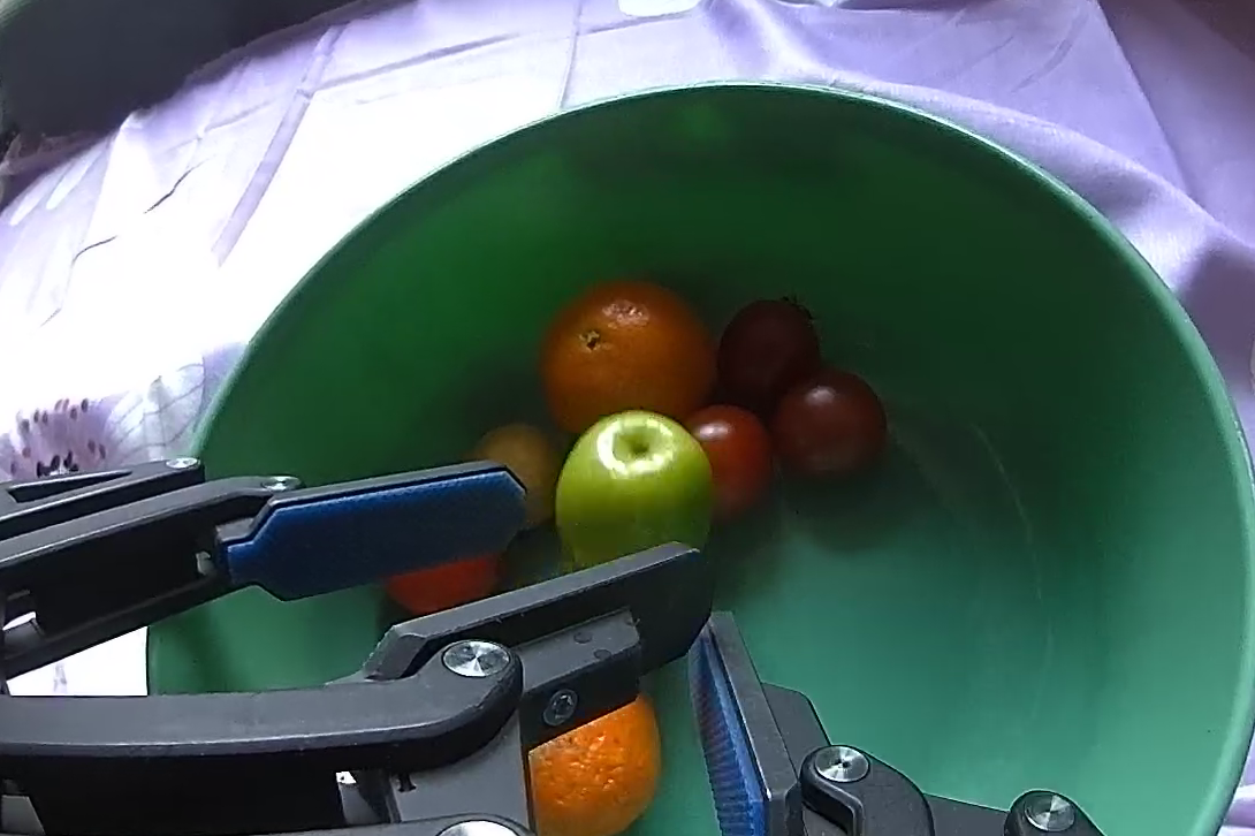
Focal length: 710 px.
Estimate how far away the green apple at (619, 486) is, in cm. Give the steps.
Physical size ≈ 3.1 cm
Edges: (555, 499), (710, 469)
Apparent size = √((710 - 555)² + (499 - 469)²) = 158 px
Depth = focal length · physical size / apparent size = 710 · 3.1 / 158 = 13.9 cm
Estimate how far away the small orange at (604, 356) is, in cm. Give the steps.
Physical size ≈ 4.2 cm
Edges: (540, 364), (712, 343)
Apparent size = √((712 - 540)² + (364 - 343)²) = 173 px
Depth = focal length · physical size / apparent size = 710 · 4.2 / 173 = 17.2 cm
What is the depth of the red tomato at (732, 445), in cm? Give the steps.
Physical size ≈ 2.5 cm
Edges: (719, 405), (752, 505)
Apparent size = √((752 - 719)² + (505 - 405)²) = 105 px
Depth = focal length · physical size / apparent size = 710 · 2.5 / 105 = 16.9 cm
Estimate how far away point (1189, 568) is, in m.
0.082
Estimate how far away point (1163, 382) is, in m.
0.090
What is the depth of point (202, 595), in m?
0.104
